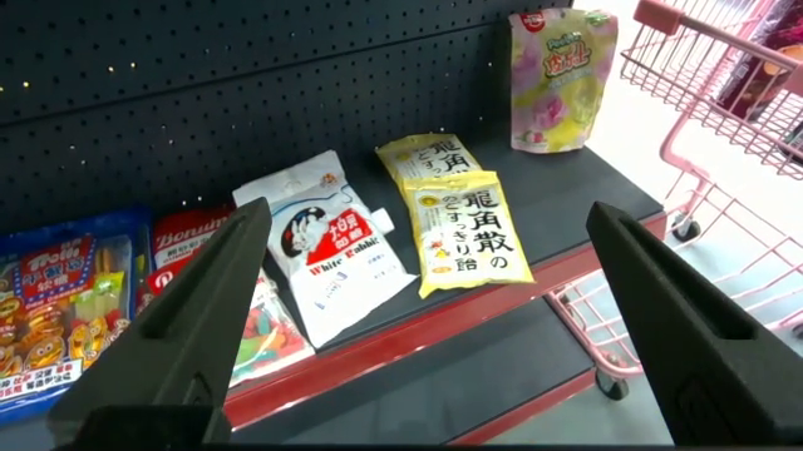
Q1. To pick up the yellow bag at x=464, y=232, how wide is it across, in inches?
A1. 5.0 inches, roughly.

